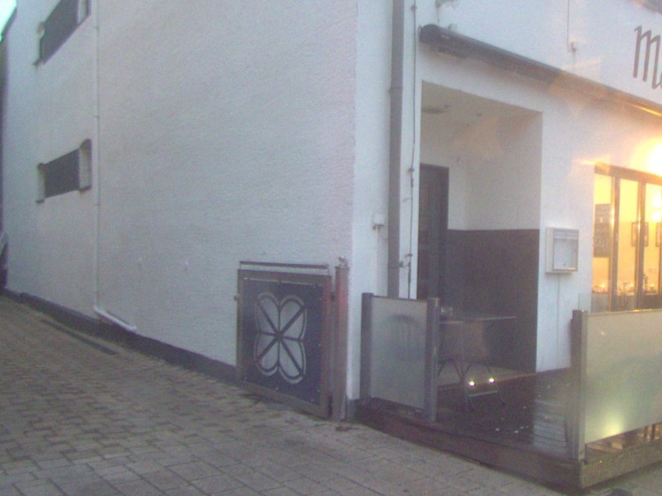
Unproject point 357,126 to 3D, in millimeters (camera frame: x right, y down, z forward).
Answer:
(234, -980, 6083)

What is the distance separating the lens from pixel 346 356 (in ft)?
19.8

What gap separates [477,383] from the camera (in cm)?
675

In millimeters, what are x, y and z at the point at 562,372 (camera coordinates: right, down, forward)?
(2624, 1360, 7941)

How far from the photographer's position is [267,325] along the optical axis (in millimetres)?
7400

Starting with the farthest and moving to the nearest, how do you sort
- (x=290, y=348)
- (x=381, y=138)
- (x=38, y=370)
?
1. (x=38, y=370)
2. (x=290, y=348)
3. (x=381, y=138)

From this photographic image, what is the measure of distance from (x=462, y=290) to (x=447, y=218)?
867 millimetres

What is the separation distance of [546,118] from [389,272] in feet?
9.31

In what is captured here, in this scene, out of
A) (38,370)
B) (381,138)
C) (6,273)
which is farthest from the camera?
(6,273)

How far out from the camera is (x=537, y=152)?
7.81 m

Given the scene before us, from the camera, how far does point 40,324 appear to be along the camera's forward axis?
1481cm

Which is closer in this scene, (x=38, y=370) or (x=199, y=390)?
(x=199, y=390)

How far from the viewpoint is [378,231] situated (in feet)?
20.4

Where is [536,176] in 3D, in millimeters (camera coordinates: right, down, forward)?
(2274, -756, 7841)

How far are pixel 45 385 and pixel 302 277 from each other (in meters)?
3.17

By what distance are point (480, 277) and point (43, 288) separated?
12.6m

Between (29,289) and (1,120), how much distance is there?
695cm

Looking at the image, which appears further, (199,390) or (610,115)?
(610,115)

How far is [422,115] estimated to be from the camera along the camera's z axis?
26.5 ft

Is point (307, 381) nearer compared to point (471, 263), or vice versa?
point (307, 381)

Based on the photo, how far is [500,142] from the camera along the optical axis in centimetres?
823

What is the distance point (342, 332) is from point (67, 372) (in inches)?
165

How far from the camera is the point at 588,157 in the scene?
831 cm
